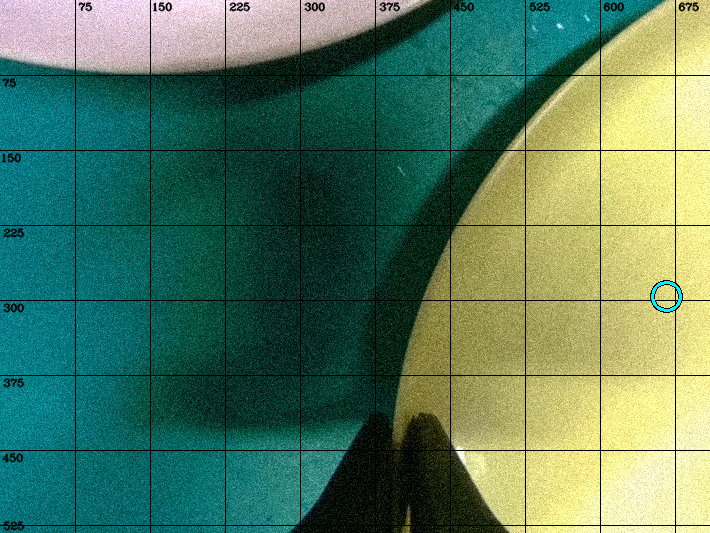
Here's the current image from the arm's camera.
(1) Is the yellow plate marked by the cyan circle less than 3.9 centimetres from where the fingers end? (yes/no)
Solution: no
